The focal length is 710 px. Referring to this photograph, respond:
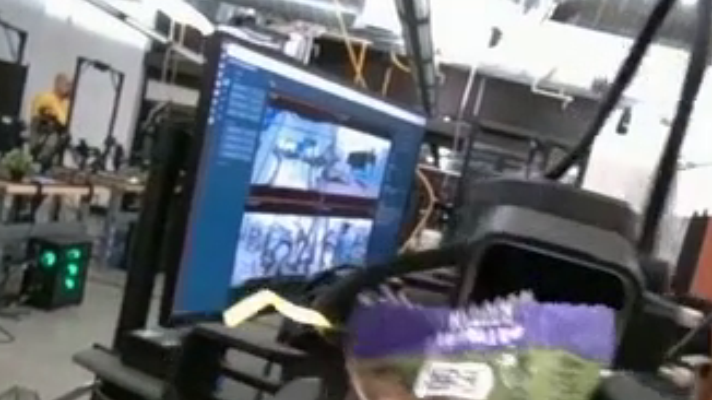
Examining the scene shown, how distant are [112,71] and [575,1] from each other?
3.579 metres

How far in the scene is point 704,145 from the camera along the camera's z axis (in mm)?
5291

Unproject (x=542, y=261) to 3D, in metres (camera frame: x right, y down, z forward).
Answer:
(0.050, 0.016, 0.185)

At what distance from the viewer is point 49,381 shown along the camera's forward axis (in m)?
3.542

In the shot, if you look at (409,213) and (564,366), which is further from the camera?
(409,213)

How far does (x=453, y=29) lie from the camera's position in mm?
5212

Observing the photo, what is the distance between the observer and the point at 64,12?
5737mm

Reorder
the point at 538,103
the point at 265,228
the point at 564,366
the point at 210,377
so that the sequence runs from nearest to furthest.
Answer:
the point at 564,366 < the point at 210,377 < the point at 265,228 < the point at 538,103

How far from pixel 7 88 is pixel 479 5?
3121mm

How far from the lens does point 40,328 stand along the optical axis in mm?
4368

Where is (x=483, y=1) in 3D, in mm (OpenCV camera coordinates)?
(875, -1336, 4917)

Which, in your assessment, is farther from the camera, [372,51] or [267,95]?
[372,51]

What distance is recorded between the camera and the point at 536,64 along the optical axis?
5.382 metres

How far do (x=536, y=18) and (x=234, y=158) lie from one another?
4232 mm

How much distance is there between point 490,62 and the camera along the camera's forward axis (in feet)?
17.751

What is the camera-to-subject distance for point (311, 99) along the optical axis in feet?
3.902

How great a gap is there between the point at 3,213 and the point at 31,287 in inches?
21.12

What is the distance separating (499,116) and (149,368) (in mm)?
4701

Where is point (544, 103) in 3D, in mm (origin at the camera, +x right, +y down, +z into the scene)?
(1473, -736, 5528)

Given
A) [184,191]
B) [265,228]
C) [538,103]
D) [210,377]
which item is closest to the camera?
[210,377]

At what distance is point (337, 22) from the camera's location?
219.30 inches

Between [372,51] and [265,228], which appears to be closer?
[265,228]

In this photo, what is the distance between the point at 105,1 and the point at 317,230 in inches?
200.31
